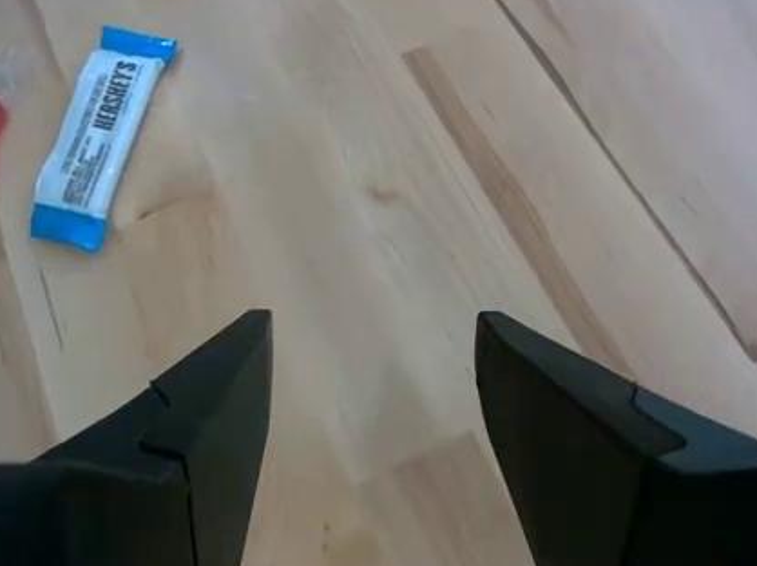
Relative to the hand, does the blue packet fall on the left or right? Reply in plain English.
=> With the gripper as reference, the blue packet sits to the left.
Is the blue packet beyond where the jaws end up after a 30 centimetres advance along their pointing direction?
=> no
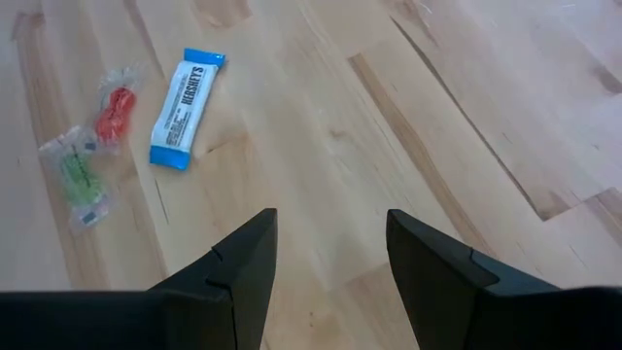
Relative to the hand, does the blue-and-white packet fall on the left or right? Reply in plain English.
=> With the gripper as reference, the blue-and-white packet sits to the left.
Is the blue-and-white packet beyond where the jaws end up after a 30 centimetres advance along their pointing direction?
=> no
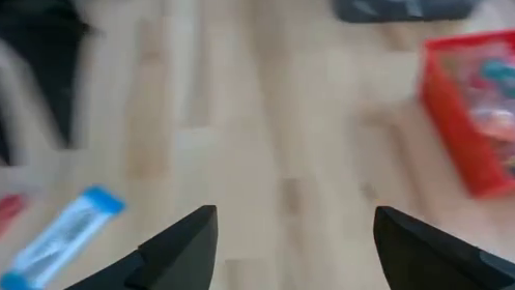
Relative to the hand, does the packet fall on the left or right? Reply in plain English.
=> With the gripper as reference, the packet sits to the left.
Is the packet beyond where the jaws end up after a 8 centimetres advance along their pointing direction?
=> yes
